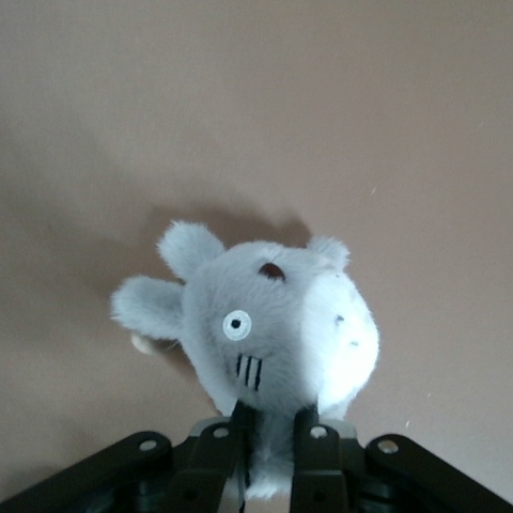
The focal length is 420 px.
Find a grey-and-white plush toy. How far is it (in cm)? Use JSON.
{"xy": [271, 342], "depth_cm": 12.6}
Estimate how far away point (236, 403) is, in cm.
13.0
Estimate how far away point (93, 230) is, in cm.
16.9
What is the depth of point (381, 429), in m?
0.265
